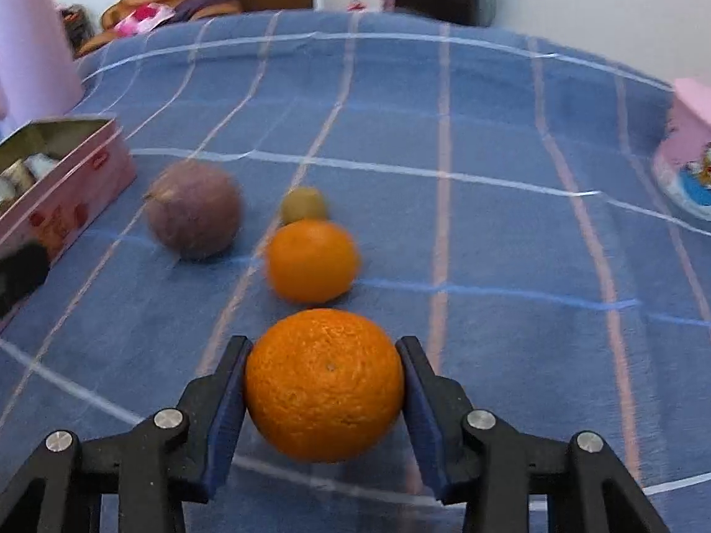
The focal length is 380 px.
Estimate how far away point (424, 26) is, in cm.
31.0
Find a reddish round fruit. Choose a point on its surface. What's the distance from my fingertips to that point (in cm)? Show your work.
Where the fingertips would meet: pixel (324, 351), depth ≈ 12.9 cm
Reddish round fruit: pixel (194, 201), depth ≈ 16.1 cm
Ahead = object depth - fingertip depth = 16.1 - 12.9 = 3.2 cm
Right of the fingertips ≈ -5.7 cm
Down from the fingertips ≈ -5.6 cm
Distance = √(ahead² + right² + down²) = √(3.2² + (-5.7)² + (-5.6)²) = 8.6 cm
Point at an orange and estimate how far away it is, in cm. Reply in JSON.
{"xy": [325, 375], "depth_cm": 9.1}
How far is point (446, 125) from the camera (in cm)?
27.6
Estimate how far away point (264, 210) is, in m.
0.21
